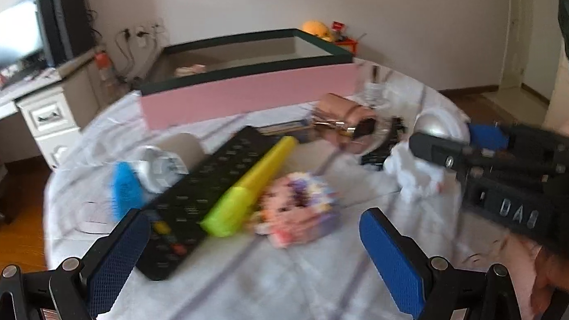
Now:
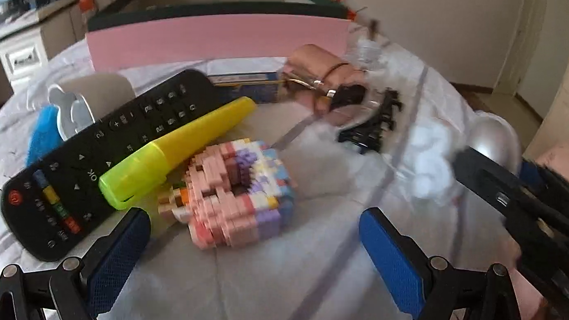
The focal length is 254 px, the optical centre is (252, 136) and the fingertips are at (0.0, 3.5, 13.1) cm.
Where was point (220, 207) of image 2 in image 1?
[293, 216]
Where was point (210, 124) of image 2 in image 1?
[270, 165]
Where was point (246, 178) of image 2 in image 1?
[303, 197]
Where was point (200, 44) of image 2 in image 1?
[237, 101]
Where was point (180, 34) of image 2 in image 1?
[221, 94]
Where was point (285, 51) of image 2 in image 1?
[306, 98]
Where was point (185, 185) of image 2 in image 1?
[263, 207]
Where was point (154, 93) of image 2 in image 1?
[224, 146]
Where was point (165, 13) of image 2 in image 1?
[204, 78]
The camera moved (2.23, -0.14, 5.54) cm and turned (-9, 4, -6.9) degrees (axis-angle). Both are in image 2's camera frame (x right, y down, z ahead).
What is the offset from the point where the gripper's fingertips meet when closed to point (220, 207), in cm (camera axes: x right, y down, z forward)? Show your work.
Match in image 1: (293, 216)
Lens distortion: small
Without the rotation = (293, 216) rotated by (9, -4, 6.9) degrees = (267, 177)
Disparity in x = 267 - 220 = 47 px
Pixels from centre = 267 - 252 = 15 px
Depth = (focal length * move right - pixels from centre * move ahead) / disparity = (254 * 2.23 - 15 * 5.54) / 47 = (566.42 - 83.1) / 47 = 483.32 / 47 = 10.3 cm
Right of the camera = (x - centre x) * depth / focal length = (220 - 252) * 10.3 / 254 = -1.3 cm
Down from the camera = (y - centre y) * depth / focal length = (207 - 136) * 10.3 / 254 = 2.9 cm
Offset = (right, down, depth) - fingertips = (-1.3, 2.9, 10.3) - (0.0, 3.5, 13.1) = (-1.3, -0.6, -2.8) cm
Is that point where the fingertips would close? maybe
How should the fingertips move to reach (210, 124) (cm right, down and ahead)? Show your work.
Match in image 1: (270, 165)
Lens distortion: small
Without the rotation = (270, 165) rotated by (9, -4, 6.9) degrees = (251, 126)
Disparity in x = 251 - 210 = 41 px
Pixels from centre = 251 - 252 = -1 px
Depth = (focal length * move right - pixels from centre * move ahead) / disparity = (254 * 2.23 - (-1) * 5.54) / 41 = (566.42 - (-5.54)) / 41 = 571.96 / 41 = 14.0 cm
Right of the camera = (x - centre x) * depth / focal length = (210 - 252) * 14.0 / 254 = -2.3 cm
Down from the camera = (y - centre y) * depth / focal length = (124 - 136) * 14.0 / 254 = -0.7 cm
Offset = (right, down, depth) - fingertips = (-2.3, -0.7, 14.0) - (0.0, 3.5, 13.1) = (-2.3, -4.2, 0.9) cm
Is that point where the fingertips would close? no
